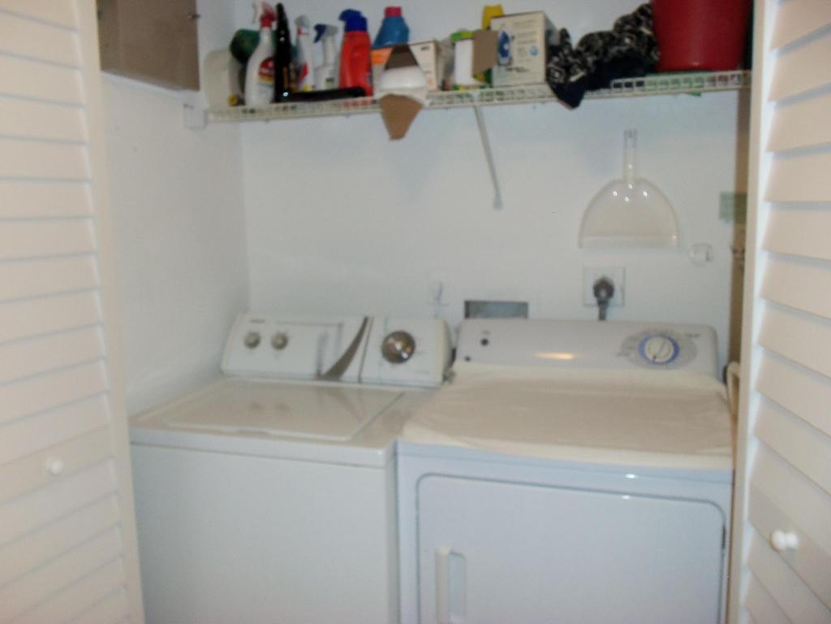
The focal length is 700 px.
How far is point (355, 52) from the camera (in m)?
1.817
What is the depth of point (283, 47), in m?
1.873
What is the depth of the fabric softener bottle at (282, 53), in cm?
189.9
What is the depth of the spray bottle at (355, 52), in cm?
185.2
